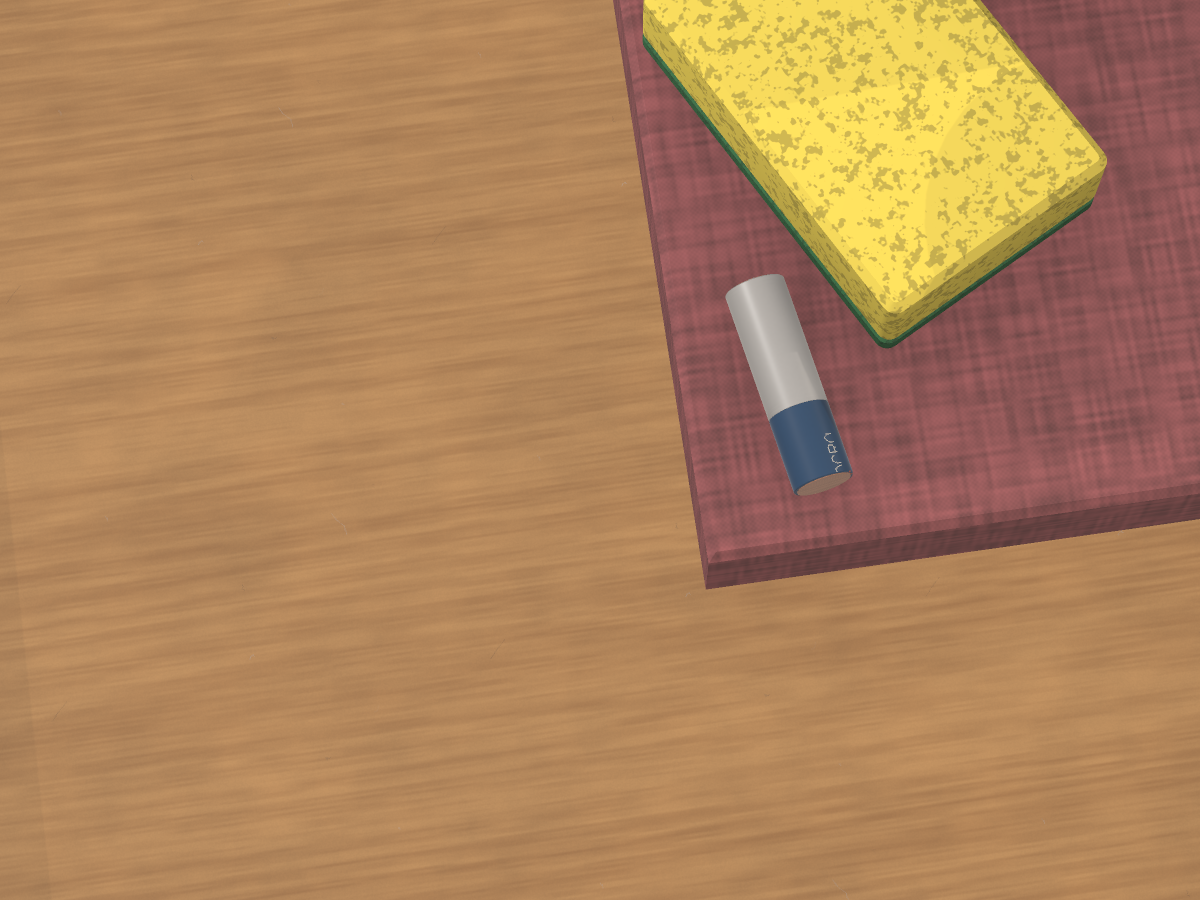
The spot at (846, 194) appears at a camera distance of 0.9 m.
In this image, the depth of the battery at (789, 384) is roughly 0.9 m.
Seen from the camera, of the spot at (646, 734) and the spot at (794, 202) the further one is the spot at (646, 734).
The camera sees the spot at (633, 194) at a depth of 1.8 m.
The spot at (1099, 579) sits 1.7 m from the camera.
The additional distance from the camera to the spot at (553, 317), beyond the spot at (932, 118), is 0.9 m.
